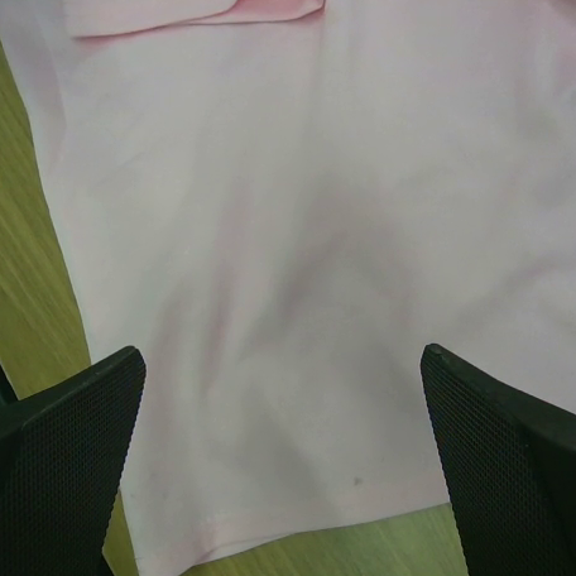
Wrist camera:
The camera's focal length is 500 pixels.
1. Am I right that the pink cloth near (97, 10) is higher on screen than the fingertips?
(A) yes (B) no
(A)
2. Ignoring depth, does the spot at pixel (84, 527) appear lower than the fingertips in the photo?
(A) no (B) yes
(B)
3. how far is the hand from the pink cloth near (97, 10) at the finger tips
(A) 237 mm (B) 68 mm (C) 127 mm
(A)
